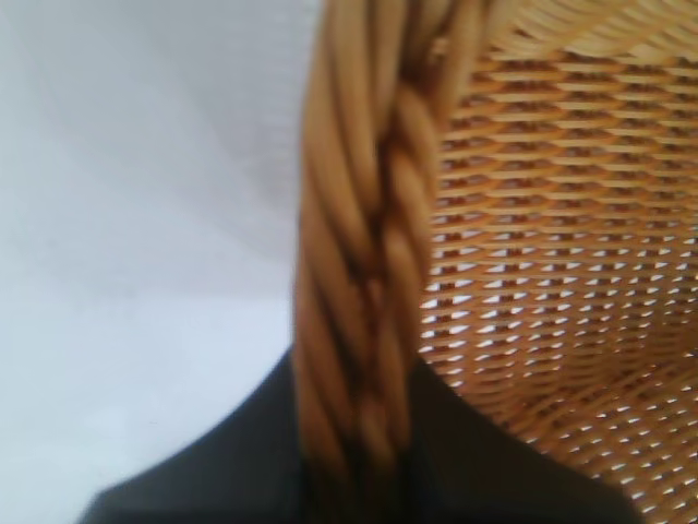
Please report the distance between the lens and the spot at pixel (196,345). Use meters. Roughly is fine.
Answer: The spot at pixel (196,345) has a depth from the camera of 0.23m.
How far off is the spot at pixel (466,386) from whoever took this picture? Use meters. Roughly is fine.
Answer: The estimated depth of the spot at pixel (466,386) from the camera is 0.19m.
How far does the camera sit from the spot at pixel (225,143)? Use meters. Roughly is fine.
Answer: Judging by eye, the spot at pixel (225,143) is 0.20m from the camera.
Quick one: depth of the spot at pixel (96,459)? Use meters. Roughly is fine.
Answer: In this image, the depth of the spot at pixel (96,459) is roughly 0.23m.
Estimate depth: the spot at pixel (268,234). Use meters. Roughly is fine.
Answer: The spot at pixel (268,234) sits 0.22m from the camera.
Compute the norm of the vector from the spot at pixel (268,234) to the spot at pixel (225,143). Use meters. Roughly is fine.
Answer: From the spot at pixel (268,234) to the spot at pixel (225,143) it is 0.04m.
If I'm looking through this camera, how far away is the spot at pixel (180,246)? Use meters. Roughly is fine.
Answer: The z-distance from the camera to the spot at pixel (180,246) is 0.21m.
